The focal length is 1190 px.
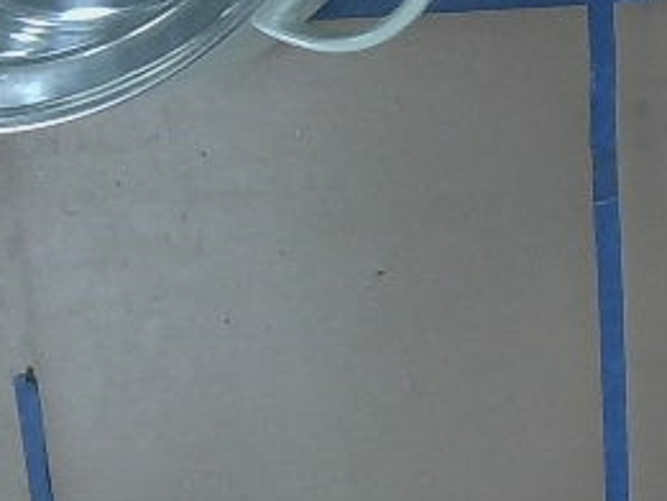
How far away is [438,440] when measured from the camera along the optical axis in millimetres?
505

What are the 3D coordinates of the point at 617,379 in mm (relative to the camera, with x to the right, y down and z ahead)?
(116, 53, 485)

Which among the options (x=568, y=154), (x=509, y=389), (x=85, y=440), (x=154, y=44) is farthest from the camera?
(x=85, y=440)

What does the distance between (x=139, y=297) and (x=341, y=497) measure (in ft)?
0.392

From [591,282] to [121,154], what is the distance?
0.196 meters

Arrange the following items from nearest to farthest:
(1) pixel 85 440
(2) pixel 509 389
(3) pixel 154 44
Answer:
(3) pixel 154 44 < (2) pixel 509 389 < (1) pixel 85 440

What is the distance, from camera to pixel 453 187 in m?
0.474

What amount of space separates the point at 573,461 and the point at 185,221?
0.619 ft

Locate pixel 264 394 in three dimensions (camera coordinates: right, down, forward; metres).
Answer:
(-0.028, 0.060, 0.511)

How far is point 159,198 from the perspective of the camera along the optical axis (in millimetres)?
494

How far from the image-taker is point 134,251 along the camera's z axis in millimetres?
502

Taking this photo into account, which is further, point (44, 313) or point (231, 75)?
point (44, 313)

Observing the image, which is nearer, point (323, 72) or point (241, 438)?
point (323, 72)

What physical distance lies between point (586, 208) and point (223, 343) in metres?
0.160

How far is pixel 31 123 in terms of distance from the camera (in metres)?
0.346

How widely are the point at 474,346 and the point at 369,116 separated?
0.342 feet

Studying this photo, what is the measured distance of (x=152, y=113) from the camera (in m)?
0.485

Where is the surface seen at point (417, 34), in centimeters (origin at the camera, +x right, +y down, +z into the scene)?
(3.2, -8.4, 45.9)

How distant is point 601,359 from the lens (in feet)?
1.587

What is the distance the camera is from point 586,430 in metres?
0.493

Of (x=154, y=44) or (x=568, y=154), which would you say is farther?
(x=568, y=154)

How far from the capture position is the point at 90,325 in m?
0.515

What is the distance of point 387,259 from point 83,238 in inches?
4.91
